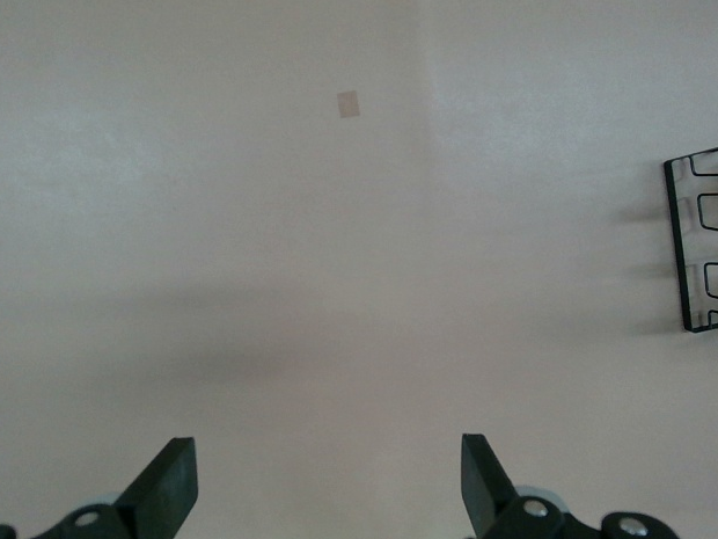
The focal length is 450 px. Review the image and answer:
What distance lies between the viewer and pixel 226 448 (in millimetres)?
612

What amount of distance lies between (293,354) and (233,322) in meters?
0.089

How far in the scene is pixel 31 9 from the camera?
529 millimetres

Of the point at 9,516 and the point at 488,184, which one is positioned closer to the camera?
the point at 488,184

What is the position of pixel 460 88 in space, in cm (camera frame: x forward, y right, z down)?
(54.2, 12.2, -21.8)

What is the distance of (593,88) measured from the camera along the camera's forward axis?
1.777 feet

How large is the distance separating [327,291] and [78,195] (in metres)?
0.336

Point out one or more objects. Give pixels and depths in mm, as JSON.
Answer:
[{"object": "holder", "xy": [697, 240], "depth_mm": 568}]

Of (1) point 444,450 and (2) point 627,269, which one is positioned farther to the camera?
(1) point 444,450

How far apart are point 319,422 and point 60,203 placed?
0.436m

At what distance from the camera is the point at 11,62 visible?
537mm

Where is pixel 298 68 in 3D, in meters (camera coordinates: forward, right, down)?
(0.539, -0.073, -0.240)

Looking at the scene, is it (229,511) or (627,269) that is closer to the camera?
(627,269)

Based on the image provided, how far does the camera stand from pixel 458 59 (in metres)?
0.537

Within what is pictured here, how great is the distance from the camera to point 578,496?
2.039ft

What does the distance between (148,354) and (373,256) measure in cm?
32.5

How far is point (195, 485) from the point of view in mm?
153

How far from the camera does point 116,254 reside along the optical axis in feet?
1.878
